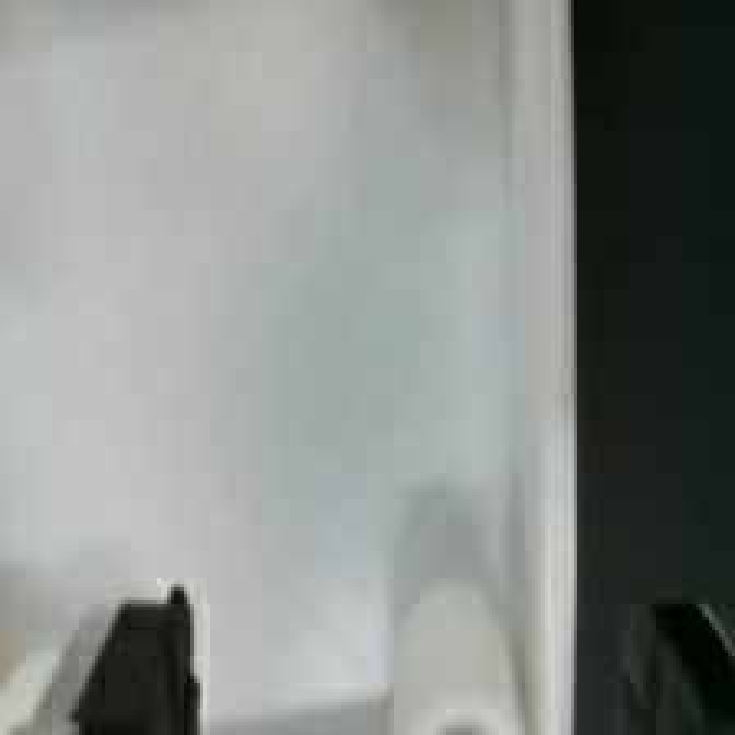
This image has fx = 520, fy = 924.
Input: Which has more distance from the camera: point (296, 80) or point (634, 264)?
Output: point (634, 264)
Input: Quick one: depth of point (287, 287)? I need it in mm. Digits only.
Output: 145
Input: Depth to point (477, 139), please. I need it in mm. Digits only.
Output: 138
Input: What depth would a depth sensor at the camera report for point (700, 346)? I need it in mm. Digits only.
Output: 190
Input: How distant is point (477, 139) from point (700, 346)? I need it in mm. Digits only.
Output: 110
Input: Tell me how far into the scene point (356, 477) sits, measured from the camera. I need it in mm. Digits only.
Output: 153
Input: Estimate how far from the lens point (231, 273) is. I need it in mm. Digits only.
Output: 145
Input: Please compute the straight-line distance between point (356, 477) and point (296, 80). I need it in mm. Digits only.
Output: 65
